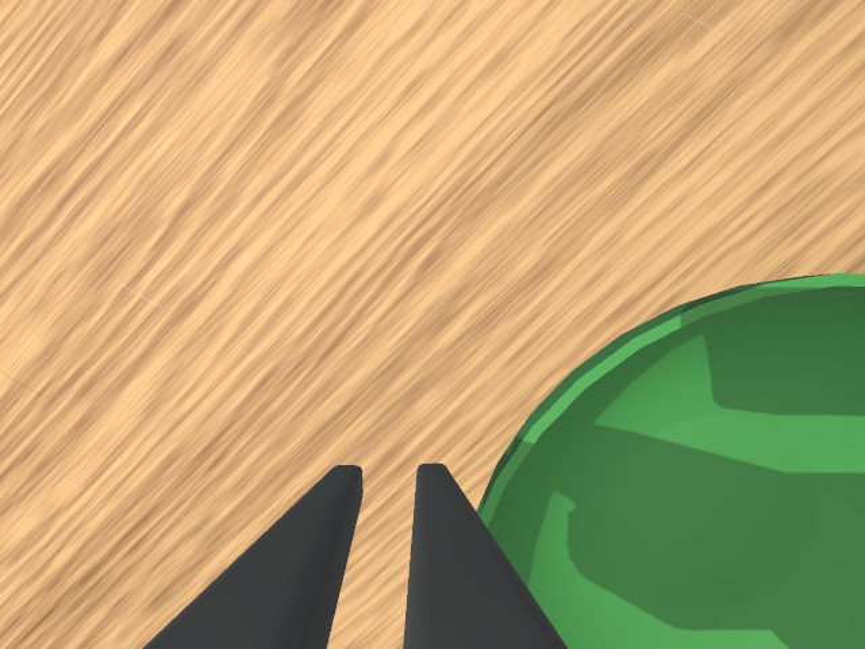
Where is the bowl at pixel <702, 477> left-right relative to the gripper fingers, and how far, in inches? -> Probably 4.1 in right.
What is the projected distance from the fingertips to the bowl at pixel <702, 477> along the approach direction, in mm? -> About 88 mm, forward only.
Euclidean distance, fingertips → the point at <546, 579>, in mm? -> 121 mm in a straight line.
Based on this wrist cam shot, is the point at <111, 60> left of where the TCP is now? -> yep
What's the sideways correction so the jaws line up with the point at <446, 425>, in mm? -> From here, 13 mm right.
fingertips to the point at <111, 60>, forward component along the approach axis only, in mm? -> 94 mm or so.
